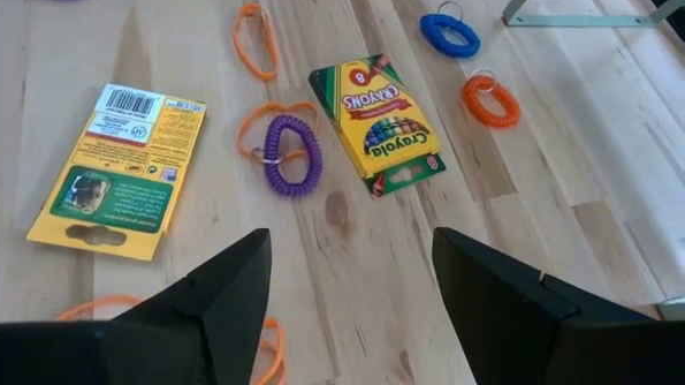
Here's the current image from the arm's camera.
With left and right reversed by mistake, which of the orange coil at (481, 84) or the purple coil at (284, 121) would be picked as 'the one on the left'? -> the orange coil
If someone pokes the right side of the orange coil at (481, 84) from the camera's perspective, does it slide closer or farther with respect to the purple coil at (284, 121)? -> closer
